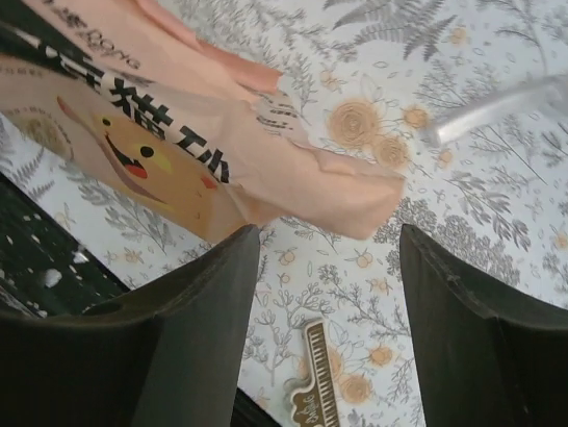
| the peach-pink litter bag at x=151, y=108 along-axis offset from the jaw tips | 62 mm |
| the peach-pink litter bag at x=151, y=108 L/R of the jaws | Left |
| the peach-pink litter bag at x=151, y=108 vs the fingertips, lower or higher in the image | Higher |
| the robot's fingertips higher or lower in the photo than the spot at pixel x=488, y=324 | Higher |
